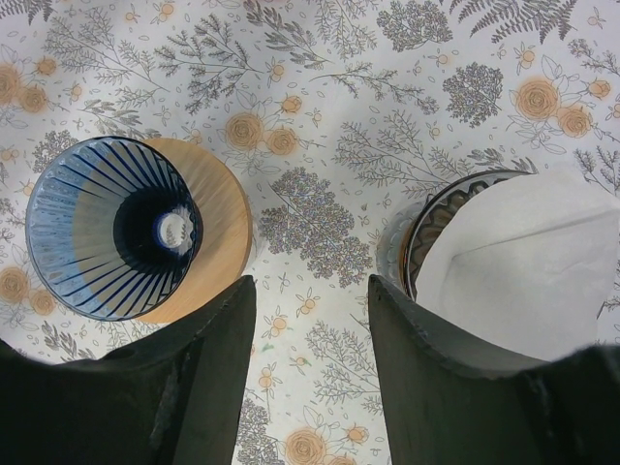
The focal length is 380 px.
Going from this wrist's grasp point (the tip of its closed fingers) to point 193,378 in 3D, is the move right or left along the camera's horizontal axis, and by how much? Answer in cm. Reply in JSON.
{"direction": "left", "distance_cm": 2.2}

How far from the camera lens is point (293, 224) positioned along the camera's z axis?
38.3 cm

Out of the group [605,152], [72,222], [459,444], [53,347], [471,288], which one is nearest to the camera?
[459,444]

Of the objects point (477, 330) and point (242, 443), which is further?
point (242, 443)

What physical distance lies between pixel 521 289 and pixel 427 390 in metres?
0.146

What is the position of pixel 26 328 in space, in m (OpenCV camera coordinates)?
(-0.312, 0.100, 0.407)

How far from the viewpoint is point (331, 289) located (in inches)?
14.89

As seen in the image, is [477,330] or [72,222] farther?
[72,222]

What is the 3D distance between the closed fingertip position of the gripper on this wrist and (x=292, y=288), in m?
0.236

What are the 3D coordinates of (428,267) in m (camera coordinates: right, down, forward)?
(0.056, 0.015, 0.185)

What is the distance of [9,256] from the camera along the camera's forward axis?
1.344 ft

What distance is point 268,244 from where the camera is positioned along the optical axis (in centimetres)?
38.4

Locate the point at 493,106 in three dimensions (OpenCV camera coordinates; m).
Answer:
(0.175, -0.127, 0.367)

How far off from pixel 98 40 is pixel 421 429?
0.485 metres

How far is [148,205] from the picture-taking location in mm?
254

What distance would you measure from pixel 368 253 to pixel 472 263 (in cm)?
19.0

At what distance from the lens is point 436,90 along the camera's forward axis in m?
0.372

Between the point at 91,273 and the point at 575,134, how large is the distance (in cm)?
42.4

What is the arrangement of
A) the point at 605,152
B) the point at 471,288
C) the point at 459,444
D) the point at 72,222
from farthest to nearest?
the point at 605,152
the point at 72,222
the point at 471,288
the point at 459,444

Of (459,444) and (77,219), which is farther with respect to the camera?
(77,219)

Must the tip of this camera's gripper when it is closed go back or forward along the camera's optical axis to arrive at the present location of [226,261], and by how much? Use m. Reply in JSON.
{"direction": "forward", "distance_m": 0.092}

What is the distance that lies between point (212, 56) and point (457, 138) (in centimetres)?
26.4

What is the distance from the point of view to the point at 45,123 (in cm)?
40.9

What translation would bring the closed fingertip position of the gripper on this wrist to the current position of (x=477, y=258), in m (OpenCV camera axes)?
(0.083, -0.009, 0.038)

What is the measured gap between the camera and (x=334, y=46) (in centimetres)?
38.2

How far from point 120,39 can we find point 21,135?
0.151m

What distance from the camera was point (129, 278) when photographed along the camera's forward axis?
0.232 metres
